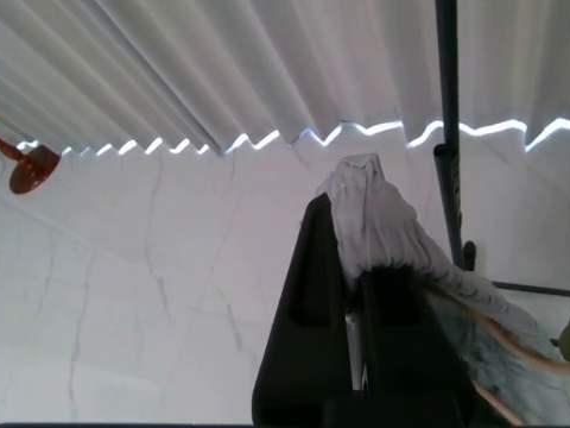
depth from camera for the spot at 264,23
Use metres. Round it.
1.2m
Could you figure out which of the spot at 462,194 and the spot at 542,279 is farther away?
the spot at 462,194
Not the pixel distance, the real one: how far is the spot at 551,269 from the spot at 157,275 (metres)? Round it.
1.5m
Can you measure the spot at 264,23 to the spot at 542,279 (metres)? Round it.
1.1m
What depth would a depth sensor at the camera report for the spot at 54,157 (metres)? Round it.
2.5m
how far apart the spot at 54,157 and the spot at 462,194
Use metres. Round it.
2.4m
